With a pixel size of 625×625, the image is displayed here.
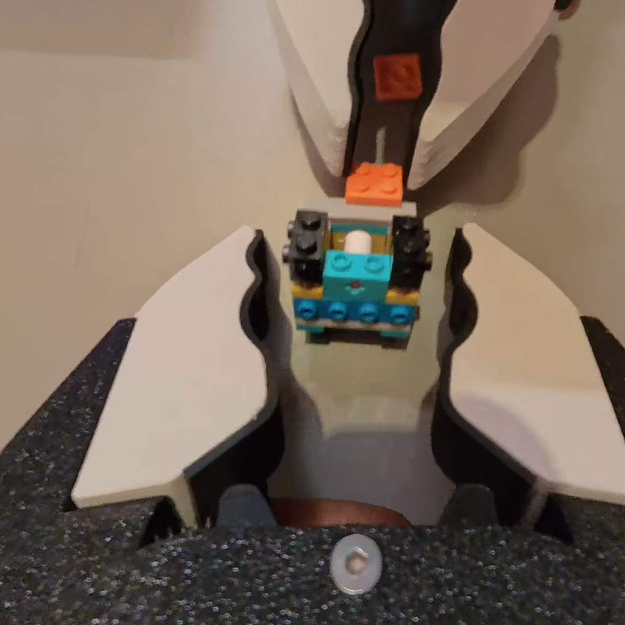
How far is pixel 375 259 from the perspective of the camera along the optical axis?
0.360 feet

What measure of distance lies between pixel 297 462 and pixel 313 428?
0.01 m

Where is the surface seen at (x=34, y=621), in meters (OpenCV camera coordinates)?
(-0.029, 0.033, 0.057)

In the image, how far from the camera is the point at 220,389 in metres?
0.08

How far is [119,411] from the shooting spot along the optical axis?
0.257ft

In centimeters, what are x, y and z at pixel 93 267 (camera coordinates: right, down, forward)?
(-6.8, -1.6, 15.1)

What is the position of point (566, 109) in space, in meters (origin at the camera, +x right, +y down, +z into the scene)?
(0.091, -0.073, 0.141)

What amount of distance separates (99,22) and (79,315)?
106mm

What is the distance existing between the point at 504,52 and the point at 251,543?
0.354 feet

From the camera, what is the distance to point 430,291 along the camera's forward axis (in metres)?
0.14

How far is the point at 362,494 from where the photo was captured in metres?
0.14

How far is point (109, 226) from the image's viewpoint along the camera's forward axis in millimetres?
152

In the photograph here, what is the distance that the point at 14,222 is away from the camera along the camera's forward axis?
0.507ft

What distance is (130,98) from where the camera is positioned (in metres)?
0.15

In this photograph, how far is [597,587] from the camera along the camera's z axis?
48mm

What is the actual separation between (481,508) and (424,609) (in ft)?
0.05
